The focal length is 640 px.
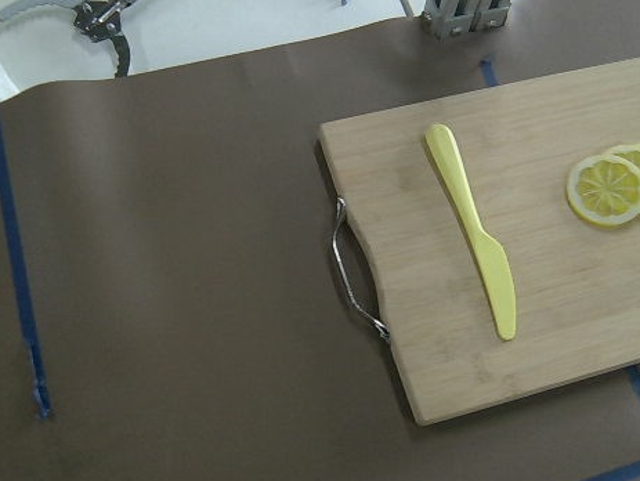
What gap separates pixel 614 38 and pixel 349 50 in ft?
0.792

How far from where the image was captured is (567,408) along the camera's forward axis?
17.47 inches

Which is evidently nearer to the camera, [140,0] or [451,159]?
[451,159]

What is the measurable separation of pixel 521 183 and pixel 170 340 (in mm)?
290

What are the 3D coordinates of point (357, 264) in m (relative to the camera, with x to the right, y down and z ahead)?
(0.028, 0.018, 0.481)

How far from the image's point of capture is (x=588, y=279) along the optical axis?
468 millimetres

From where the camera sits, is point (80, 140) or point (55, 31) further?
point (55, 31)

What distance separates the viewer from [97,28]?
0.678m

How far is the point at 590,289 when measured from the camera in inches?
18.31

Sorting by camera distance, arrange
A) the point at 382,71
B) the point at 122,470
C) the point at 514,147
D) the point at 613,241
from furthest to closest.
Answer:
the point at 382,71, the point at 514,147, the point at 613,241, the point at 122,470

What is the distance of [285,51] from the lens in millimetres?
559

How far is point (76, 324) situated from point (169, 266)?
7.5 cm

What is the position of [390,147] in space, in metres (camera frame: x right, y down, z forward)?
(0.055, -0.073, 0.508)

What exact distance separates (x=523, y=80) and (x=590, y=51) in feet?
0.280

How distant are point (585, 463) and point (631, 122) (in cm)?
27.9

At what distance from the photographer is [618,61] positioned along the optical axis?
22.50 inches

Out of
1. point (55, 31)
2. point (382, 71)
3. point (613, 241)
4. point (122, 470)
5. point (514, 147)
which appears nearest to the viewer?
point (122, 470)

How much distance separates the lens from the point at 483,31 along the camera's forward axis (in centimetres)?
57.8

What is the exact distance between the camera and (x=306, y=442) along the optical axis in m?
0.427

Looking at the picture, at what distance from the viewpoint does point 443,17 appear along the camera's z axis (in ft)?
1.814

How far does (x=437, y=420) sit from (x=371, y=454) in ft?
0.164

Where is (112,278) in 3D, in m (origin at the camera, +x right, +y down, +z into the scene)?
(-0.150, 0.028, 0.469)
